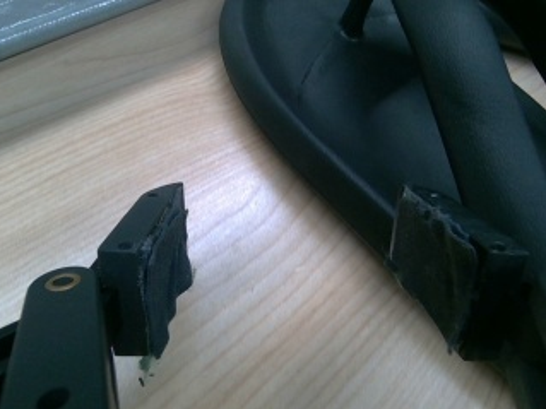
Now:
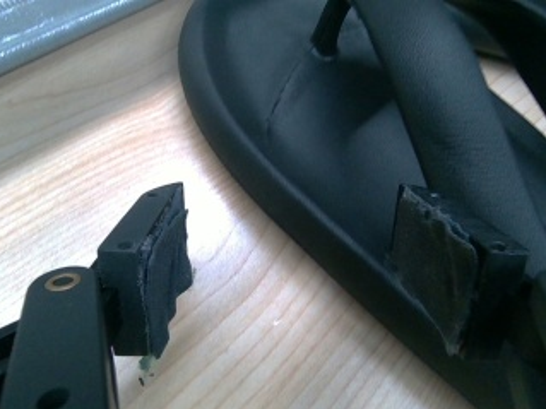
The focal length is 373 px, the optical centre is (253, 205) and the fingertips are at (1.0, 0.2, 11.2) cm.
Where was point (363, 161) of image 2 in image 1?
[387, 131]
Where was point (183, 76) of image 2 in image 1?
[224, 46]
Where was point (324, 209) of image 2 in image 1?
[348, 164]
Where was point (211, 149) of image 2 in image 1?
[245, 112]
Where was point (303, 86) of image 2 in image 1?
[331, 62]
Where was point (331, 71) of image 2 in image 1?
[357, 51]
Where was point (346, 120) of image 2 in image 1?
[370, 94]
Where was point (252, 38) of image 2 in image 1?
[286, 18]
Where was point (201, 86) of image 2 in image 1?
[240, 54]
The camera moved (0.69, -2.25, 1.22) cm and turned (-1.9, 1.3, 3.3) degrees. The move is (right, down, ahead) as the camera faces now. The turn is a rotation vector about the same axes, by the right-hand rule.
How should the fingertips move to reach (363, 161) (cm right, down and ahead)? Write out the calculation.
Same point in image 1: (387, 131)
Lens distortion: small
With the camera's turn undone = (387, 131) rotated by (1.9, -1.3, -3.3) degrees = (374, 111)
Disparity in y = 111 − 161 = -50 px
Pixels from centre = 111 − 205 = -94 px
Depth = (focal length × move down − pixels from centre × move ahead) / disparity = (373 × (-2.25) − (-94) × 1.22) / (-50) = (-839.25 − (-114.68)) / (-50) = -724.57 / (-50) = 14.5 cm
Right of the camera = (x − centre x) × depth / focal length = (363 − 253) × 14.5 / 373 = 4.3 cm
Down from the camera = (y − centre y) × depth / focal length = (161 − 205) × 14.5 / 373 = -1.7 cm
Offset = (right, down, depth) − fingertips = (4.3, -1.7, 14.5) − (1.0, 0.2, 11.2) = (3.3, -1.9, 3.3) cm
Would the fingertips close on that exact spot? no
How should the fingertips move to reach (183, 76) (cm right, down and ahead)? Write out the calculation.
Same point in image 1: (224, 46)
Lens distortion: small
With the camera's turn undone = (224, 46) rotated by (1.9, -1.3, -3.3) degrees = (205, 33)
Disparity in y = 33 − 76 = -43 px
Pixels from centre = 33 − 205 = -172 px
Depth = (focal length × move down − pixels from centre × move ahead) / disparity = (373 × (-2.25) − (-172) × 1.22) / (-43) = (-839.25 − (-209.84)) / (-43) = -629.41 / (-43) = 14.6 cm
Right of the camera = (x − centre x) × depth / focal length = (183 − 253) × 14.6 / 373 = -2.7 cm
Down from the camera = (y − centre y) × depth / focal length = (76 − 205) × 14.6 / 373 = -5.0 cm
Offset = (right, down, depth) − fingertips = (-2.7, -5.0, 14.6) − (1.0, 0.2, 11.2) = (-3.7, -5.2, 3.4) cm
Would the fingertips close on that exact spot? no
